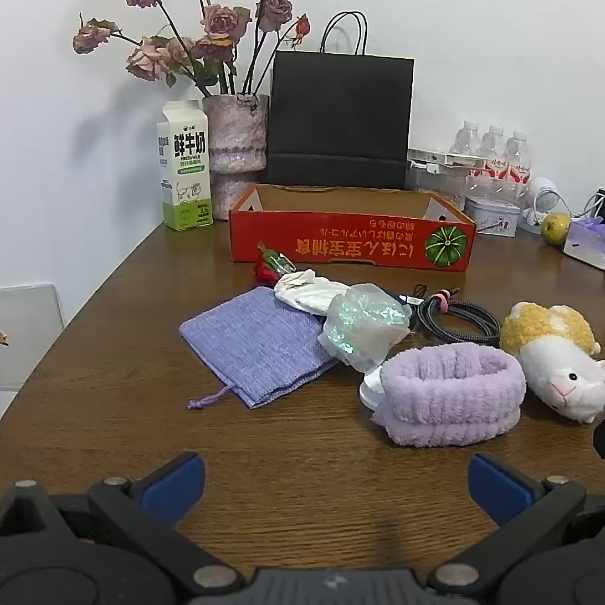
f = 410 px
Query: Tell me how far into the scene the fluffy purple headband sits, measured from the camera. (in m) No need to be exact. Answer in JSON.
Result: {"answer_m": 0.23}
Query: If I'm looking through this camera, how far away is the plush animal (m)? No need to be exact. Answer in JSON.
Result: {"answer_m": 0.29}
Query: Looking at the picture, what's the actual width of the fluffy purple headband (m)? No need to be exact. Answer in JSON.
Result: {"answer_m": 0.06}
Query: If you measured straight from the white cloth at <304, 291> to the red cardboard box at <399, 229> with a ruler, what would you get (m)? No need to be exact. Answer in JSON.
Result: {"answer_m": 0.21}
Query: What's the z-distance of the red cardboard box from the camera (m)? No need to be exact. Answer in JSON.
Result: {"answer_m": 0.51}
